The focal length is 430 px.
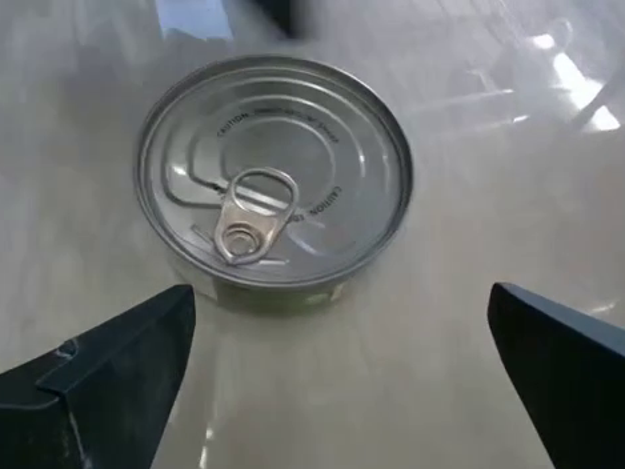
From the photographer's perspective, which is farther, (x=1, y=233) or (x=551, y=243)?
(x=551, y=243)

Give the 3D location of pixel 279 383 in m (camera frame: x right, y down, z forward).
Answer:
(-0.011, 0.048, 0.139)

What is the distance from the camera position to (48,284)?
14.4 cm

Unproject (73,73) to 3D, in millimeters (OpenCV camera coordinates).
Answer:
(-103, -69, 186)

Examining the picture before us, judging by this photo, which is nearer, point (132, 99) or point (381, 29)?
point (132, 99)

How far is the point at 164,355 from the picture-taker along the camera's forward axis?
0.086 metres

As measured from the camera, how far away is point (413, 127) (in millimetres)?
194

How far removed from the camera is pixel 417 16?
230 millimetres

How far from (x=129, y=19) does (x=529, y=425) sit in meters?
0.239

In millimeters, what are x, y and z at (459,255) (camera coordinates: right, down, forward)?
(57, 8, 168)

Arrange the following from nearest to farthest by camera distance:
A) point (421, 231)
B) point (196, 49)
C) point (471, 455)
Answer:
point (471, 455) → point (421, 231) → point (196, 49)

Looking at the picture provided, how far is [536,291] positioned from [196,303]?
12.7cm

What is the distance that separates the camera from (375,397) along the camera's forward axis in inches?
5.54

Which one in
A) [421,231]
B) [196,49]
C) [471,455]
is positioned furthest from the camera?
[196,49]

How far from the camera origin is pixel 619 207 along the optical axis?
189 mm

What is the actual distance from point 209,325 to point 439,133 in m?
0.129

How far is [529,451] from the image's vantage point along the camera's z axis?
0.139 metres

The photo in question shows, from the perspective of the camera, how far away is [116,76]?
18.8 cm

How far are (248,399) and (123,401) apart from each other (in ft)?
0.231

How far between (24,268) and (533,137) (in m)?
0.216

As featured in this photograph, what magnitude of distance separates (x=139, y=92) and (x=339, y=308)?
0.410 feet

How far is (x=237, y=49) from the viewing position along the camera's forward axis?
20.3 centimetres

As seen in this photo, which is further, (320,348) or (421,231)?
(421,231)
